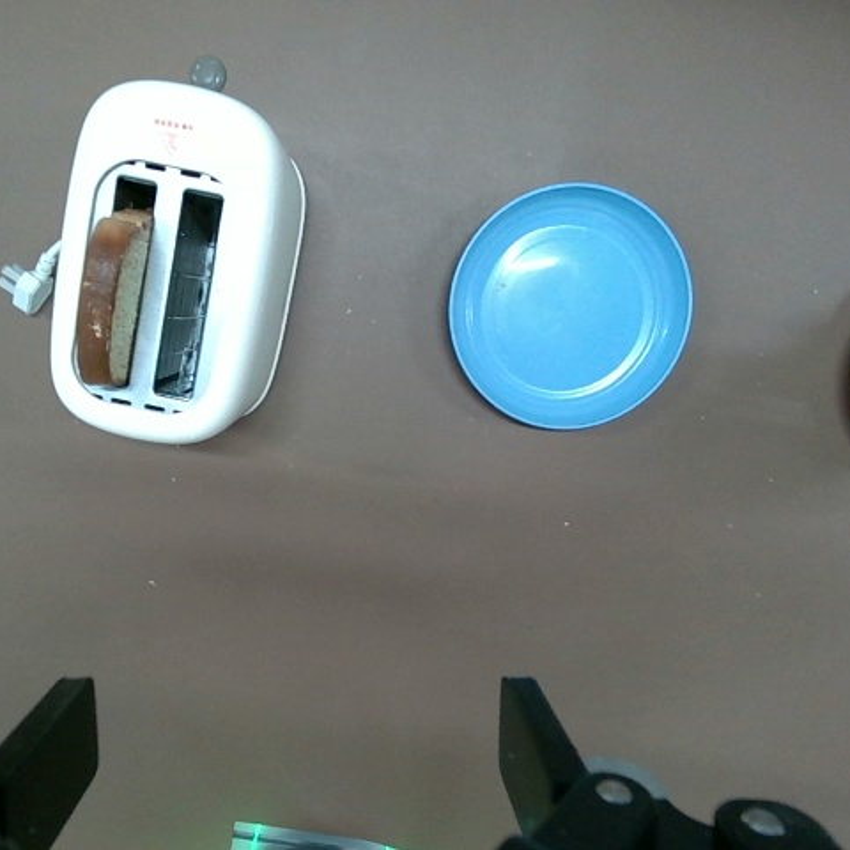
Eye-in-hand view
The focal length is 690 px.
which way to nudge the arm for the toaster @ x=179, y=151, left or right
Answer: left
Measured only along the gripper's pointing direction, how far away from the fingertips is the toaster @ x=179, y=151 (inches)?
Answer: 10.3 inches
